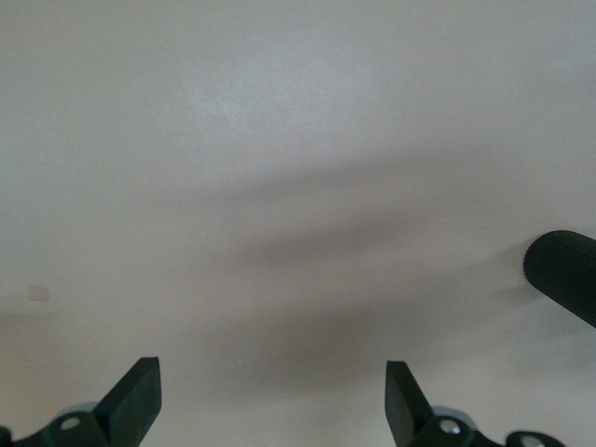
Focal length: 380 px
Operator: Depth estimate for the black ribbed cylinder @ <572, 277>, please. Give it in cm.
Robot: ~45.5 centimetres
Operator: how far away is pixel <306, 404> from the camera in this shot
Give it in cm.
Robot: ~60.0 centimetres
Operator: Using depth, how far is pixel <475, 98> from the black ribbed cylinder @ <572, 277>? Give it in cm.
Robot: ~25.3 centimetres
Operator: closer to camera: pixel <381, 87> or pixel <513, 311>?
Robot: pixel <381, 87>
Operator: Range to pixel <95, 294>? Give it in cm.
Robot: ~55.2 centimetres
